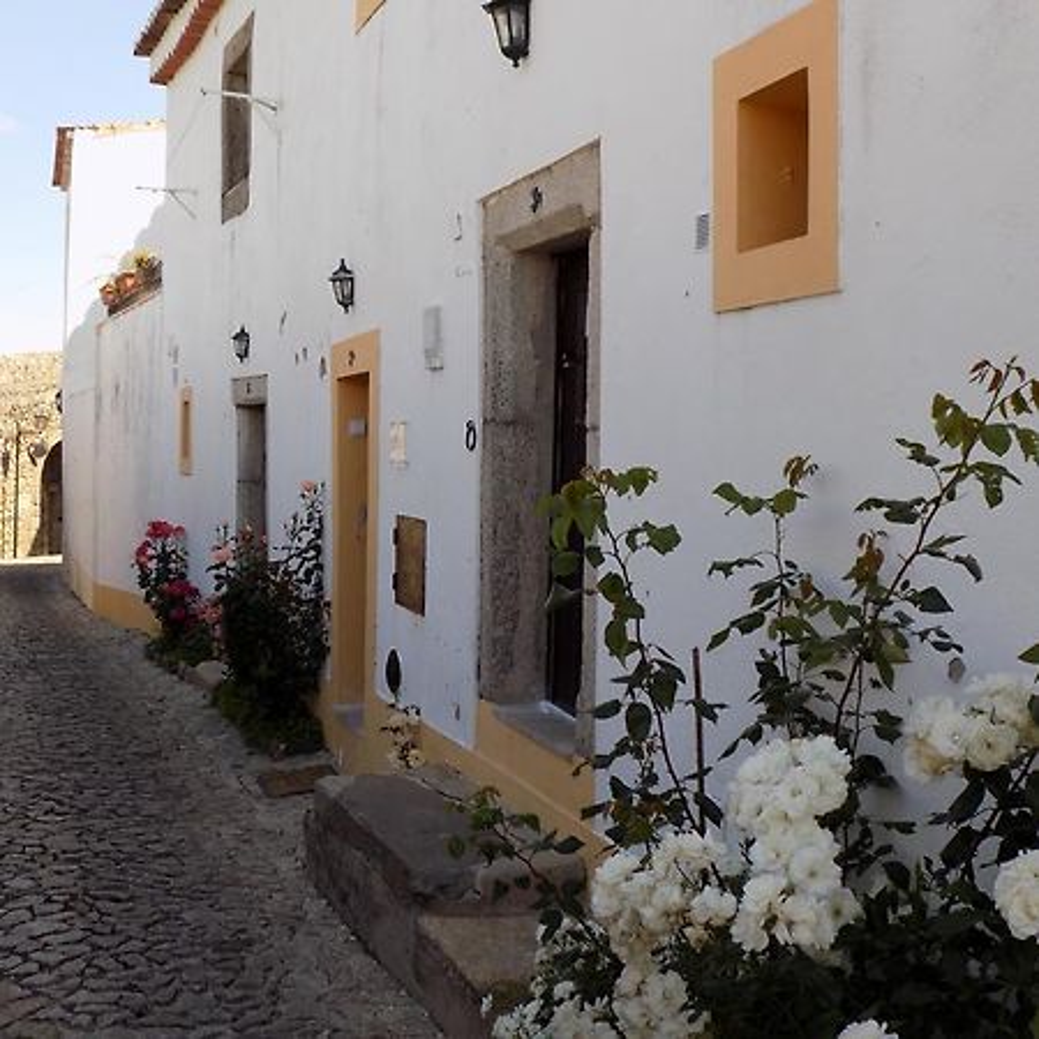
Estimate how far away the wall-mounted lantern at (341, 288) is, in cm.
709.0
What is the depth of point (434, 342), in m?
5.730
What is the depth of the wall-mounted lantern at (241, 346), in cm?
984.4
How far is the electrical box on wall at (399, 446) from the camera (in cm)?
629.3
